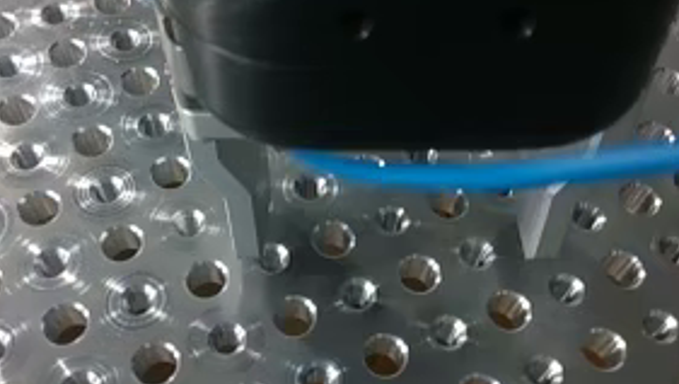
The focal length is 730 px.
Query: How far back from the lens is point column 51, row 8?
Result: 19.5 cm
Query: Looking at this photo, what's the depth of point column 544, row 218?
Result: 15.2 cm
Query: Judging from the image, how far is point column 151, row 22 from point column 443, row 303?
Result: 10.6 cm
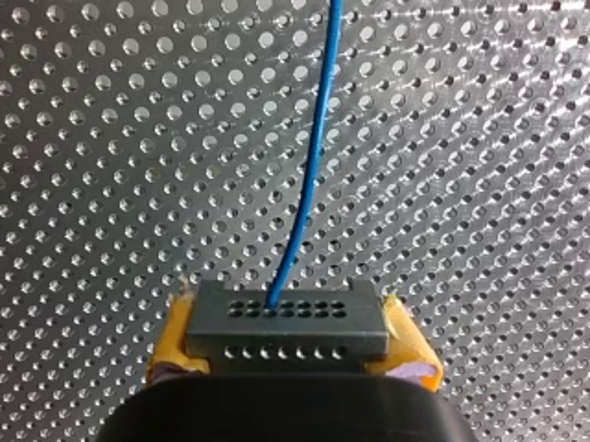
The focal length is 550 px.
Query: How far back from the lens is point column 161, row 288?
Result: 40.0 cm
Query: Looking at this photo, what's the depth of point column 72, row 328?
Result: 41.0 cm
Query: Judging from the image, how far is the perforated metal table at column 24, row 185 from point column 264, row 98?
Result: 16.8 cm
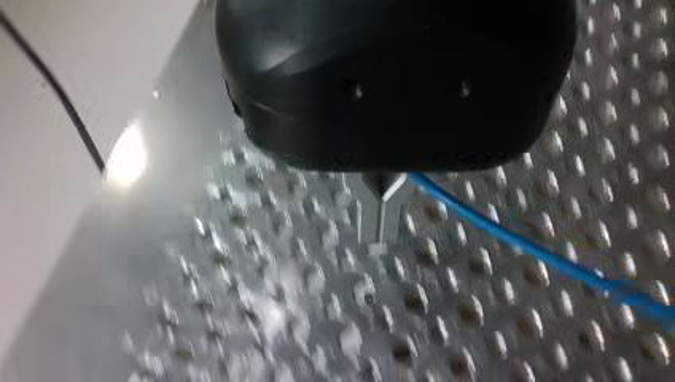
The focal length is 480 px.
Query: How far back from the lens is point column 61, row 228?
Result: 24.1 cm
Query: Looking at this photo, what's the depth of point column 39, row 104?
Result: 27.7 cm
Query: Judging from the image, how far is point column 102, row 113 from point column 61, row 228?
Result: 6.6 cm
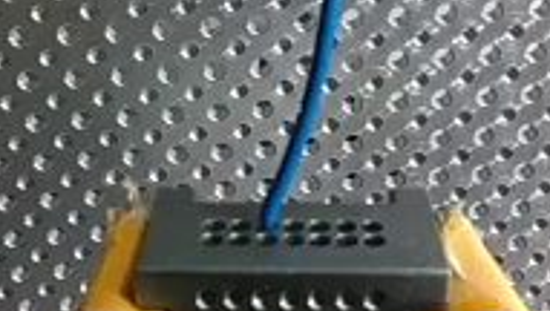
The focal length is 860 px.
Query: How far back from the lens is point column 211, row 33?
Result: 36.8 cm
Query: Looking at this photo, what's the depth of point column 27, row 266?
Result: 41.9 cm
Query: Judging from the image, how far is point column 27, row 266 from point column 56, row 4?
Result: 13.4 cm
